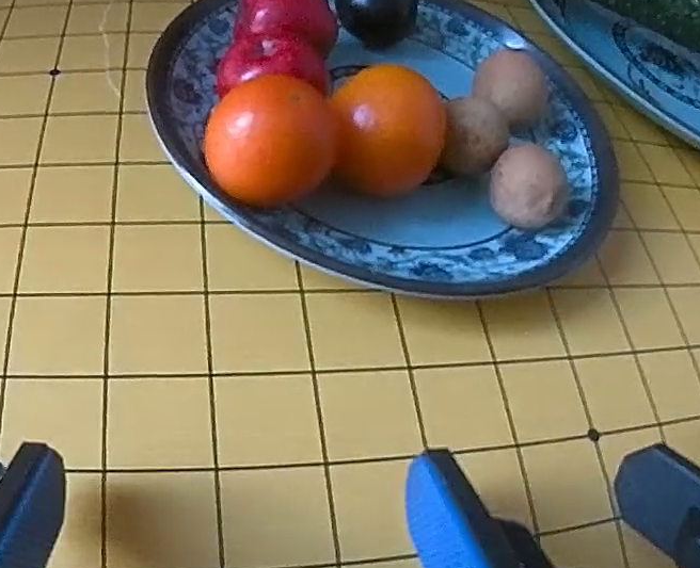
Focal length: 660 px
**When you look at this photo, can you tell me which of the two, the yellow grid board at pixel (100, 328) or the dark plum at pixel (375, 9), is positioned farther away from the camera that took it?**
The dark plum

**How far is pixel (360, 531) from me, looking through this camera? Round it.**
13 cm

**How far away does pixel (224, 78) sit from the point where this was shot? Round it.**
17 cm

